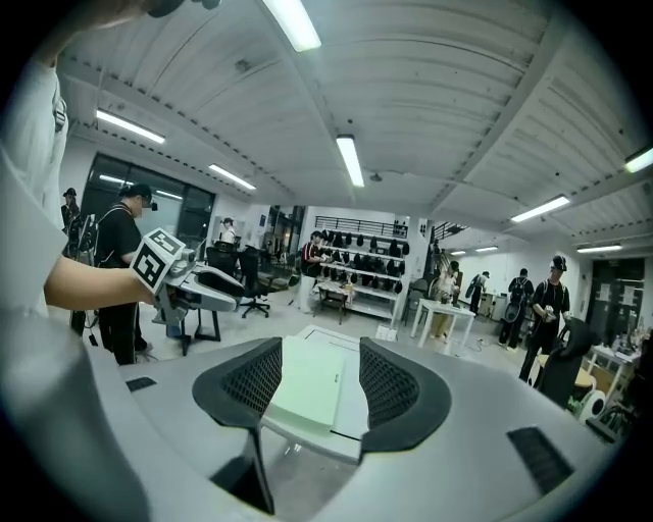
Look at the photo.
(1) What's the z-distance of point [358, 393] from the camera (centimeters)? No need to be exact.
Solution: 41 centimeters
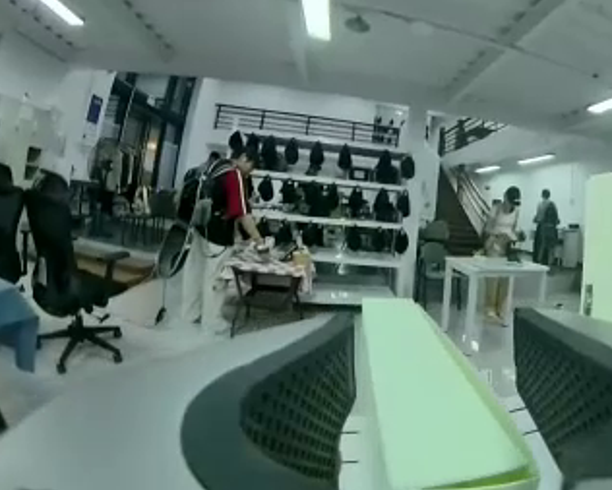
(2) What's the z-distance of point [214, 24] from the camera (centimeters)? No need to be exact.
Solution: 271 centimeters
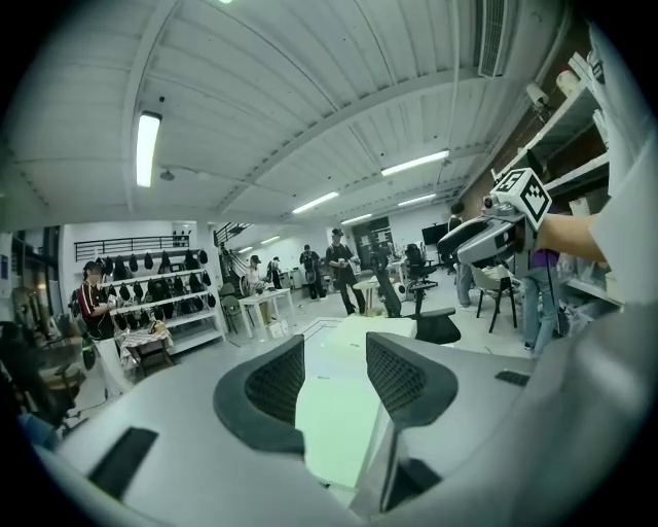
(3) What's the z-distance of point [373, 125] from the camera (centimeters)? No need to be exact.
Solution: 174 centimeters
